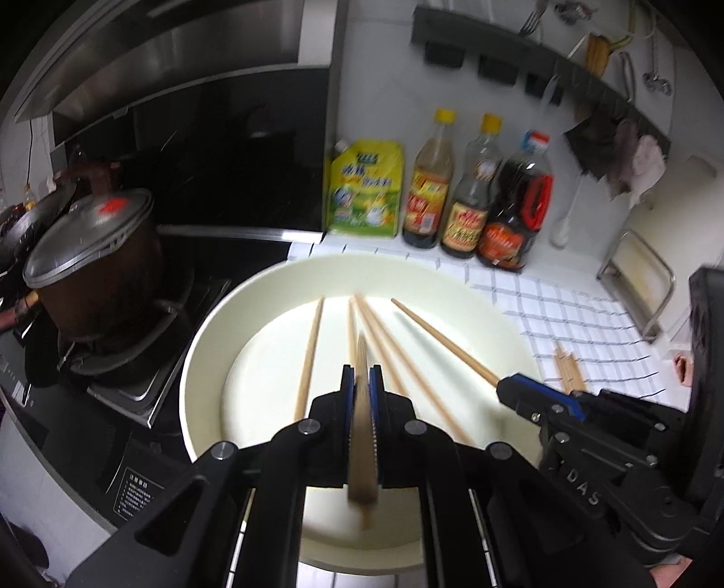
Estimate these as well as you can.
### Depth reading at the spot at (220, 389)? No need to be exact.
21cm.

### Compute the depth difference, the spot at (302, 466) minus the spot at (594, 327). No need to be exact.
-30cm.

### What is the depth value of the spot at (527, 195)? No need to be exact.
36cm.

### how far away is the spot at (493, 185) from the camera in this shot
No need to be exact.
39cm.

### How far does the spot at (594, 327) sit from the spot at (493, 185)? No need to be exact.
31cm.

